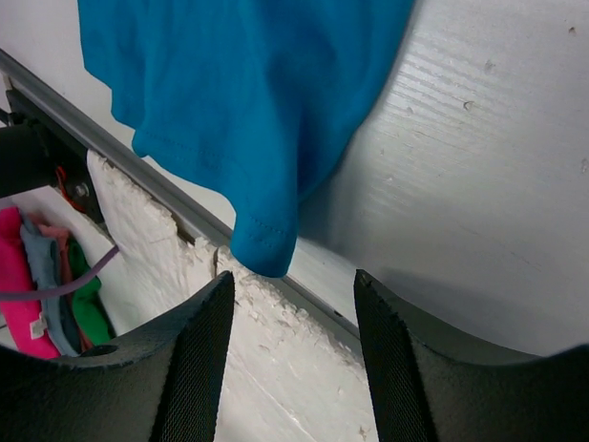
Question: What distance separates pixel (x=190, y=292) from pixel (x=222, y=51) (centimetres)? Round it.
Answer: about 17 centimetres

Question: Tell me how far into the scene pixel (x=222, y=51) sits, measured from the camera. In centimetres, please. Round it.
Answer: about 16 centimetres

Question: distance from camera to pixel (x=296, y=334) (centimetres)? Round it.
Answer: about 20 centimetres

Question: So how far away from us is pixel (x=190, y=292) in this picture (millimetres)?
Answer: about 266 millimetres

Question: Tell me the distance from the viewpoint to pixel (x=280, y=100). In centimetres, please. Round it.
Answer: about 13 centimetres

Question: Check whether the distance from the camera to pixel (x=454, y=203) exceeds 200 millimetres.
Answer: no

